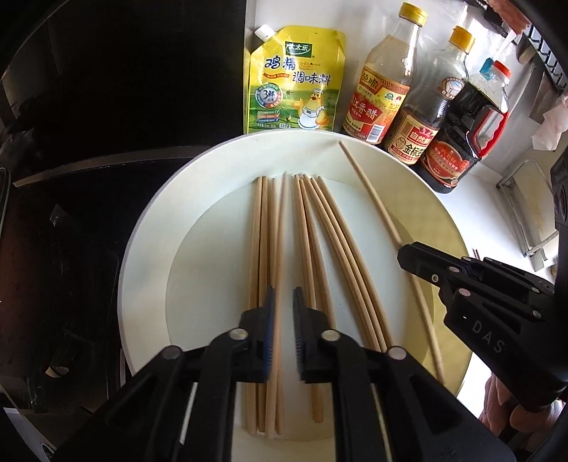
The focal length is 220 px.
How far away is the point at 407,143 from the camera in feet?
0.827

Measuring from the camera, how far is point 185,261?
0.177 metres

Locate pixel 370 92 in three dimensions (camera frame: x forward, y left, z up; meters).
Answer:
(0.203, -0.104, 0.175)

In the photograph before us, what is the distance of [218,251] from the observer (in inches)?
7.30

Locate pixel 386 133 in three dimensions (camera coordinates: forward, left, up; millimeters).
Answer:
(278, -156, 159)

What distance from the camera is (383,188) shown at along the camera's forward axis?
0.217 m

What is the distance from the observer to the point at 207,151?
6.38 inches

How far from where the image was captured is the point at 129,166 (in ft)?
0.815

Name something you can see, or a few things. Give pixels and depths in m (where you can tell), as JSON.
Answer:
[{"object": "yellow seasoning pouch", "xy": [296, 78], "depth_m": 0.232}, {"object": "black stovetop", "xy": [77, 237]}, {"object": "pale round plate", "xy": [149, 249], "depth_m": 0.140}]

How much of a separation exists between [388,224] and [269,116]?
0.207 meters

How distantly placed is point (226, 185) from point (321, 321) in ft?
0.526

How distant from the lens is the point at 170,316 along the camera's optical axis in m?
0.155

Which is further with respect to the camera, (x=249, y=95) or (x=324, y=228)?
(x=249, y=95)

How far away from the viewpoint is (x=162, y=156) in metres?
0.257

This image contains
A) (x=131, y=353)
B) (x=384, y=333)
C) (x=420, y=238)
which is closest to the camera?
(x=131, y=353)

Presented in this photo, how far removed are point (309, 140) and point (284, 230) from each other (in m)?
0.092

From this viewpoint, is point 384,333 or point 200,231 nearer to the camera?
point 384,333

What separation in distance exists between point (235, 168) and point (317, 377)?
182 millimetres
